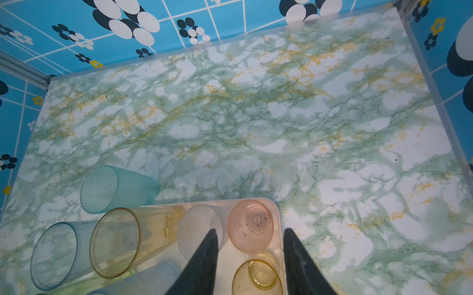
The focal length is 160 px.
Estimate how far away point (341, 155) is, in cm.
33.6
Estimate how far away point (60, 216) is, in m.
0.430
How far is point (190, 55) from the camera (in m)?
0.496
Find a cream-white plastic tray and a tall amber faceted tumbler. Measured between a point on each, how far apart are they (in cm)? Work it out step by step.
Cream-white plastic tray: at (232, 257), depth ≈ 32.1 cm
Tall amber faceted tumbler: at (117, 238), depth ≈ 26.1 cm
Offset across the image ≈ 18.8 cm
Depth offset = 32.1 − 26.1 = 6.0 cm
Distance = √(offset across the image² + depth offset²) = √(18.8² + 6.0²) = 19.7 cm
